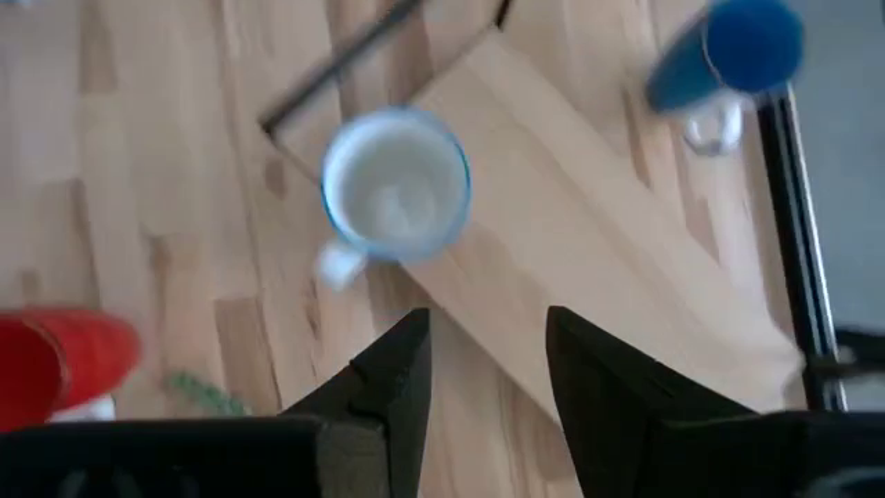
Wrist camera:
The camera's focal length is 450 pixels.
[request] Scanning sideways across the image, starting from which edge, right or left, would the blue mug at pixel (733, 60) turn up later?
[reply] Left.
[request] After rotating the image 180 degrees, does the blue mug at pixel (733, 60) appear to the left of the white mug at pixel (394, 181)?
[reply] Yes.
